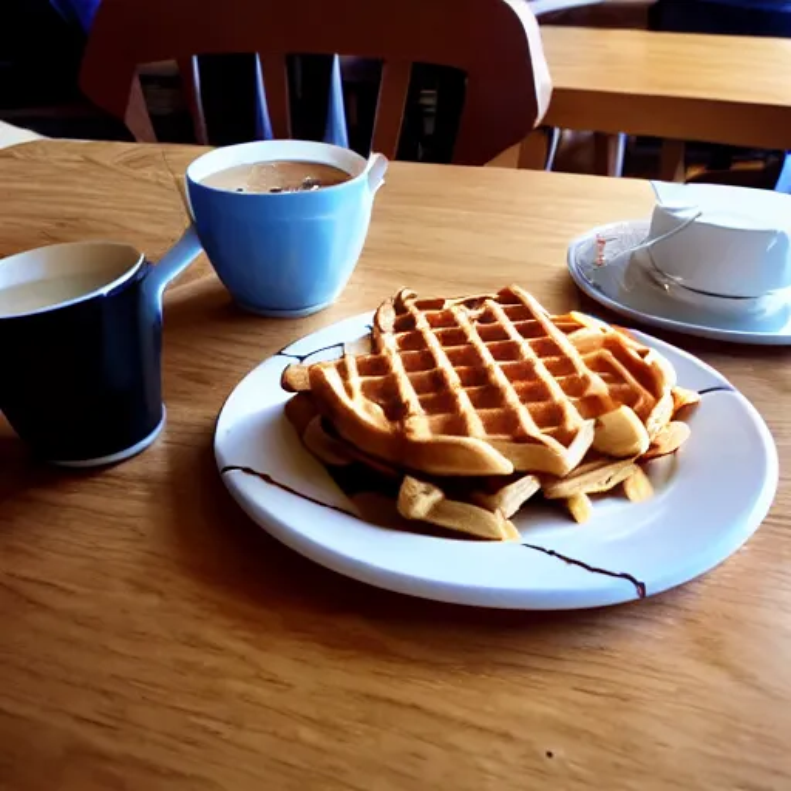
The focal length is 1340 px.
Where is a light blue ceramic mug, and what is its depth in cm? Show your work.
Location: (285, 226)
Edge pixels: (201, 241), (371, 209)
Size in pixels = √((371 - 201)² + (241 - 209)²) = 173 px
Real size ≈ 9.4 cm
Distance from the camera = focal length × real size / size in pixels = 1340 × 9.4 / 173 = 72.8 cm
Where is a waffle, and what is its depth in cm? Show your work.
Location: (492, 387)
Edge pixels: (285, 380), (671, 396)
Size in pixels = √((671 - 285)² + (396 - 380)²) = 386 px
Real size ≈ 17.8 cm
Distance from the camera = focal length × real size / size in pixels = 1340 × 17.8 / 386 = 61.8 cm
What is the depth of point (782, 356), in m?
0.695
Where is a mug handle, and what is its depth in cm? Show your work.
Location: (173, 264)
Edge pixels: (150, 297), (196, 232)
Size in pixels = √((196 - 150)² + (297 - 232)²) = 80 px
Real size ≈ 3.7 cm
Distance from the camera = focal length × real size / size in pixels = 1340 × 3.7 / 80 = 62.0 cm
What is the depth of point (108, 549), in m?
0.564
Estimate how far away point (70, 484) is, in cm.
60.2
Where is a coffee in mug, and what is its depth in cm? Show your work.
Location: (277, 176)
Edge pixels: (203, 179), (349, 175)
Size in pixels = √((349 - 203)² + (179 - 175)²) = 146 px
Real size ≈ 8.1 cm
Distance from the camera = focal length × real size / size in pixels = 1340 × 8.1 / 146 = 74.3 cm
